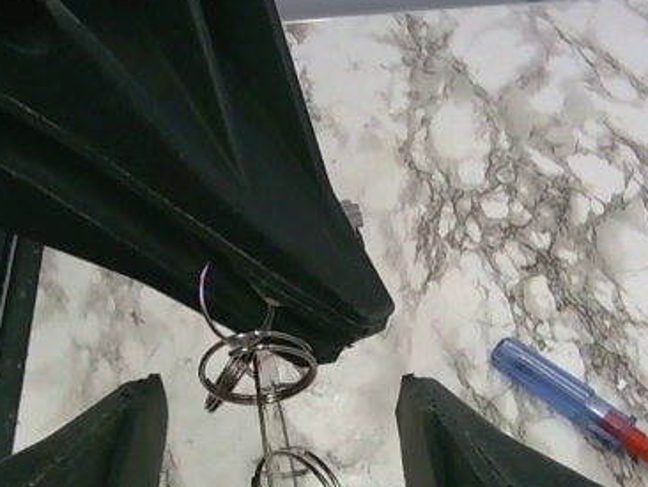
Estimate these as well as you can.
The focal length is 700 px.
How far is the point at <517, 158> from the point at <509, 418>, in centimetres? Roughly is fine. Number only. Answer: 25
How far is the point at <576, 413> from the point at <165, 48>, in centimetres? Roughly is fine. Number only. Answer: 38
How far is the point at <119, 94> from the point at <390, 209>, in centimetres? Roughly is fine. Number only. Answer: 47
